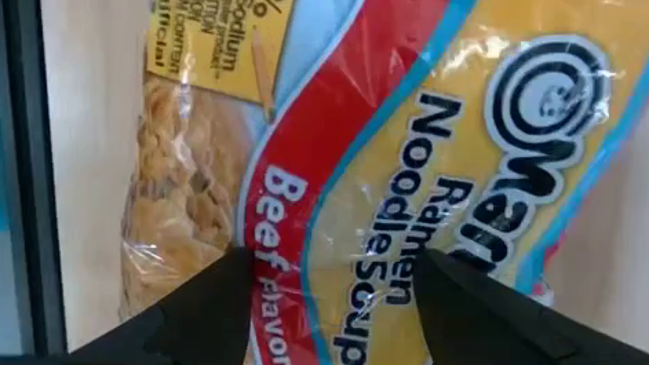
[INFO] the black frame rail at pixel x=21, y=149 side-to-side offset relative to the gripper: left 11.3 centimeters
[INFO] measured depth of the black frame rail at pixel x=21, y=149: 16.7 centimeters
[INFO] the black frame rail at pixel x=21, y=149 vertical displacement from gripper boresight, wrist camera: up 1.2 centimeters
